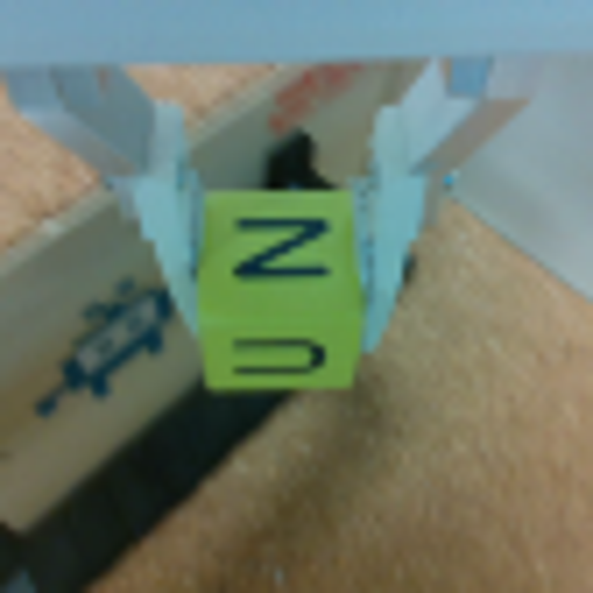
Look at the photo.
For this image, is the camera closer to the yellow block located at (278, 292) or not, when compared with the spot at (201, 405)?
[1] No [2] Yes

2

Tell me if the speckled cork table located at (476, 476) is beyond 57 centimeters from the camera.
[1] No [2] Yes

1

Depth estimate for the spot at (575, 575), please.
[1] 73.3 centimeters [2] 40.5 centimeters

2

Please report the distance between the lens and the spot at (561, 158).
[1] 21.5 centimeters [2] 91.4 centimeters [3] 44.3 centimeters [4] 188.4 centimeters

3

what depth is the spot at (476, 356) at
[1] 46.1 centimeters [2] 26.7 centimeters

1

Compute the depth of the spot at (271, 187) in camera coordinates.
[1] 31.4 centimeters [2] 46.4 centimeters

1

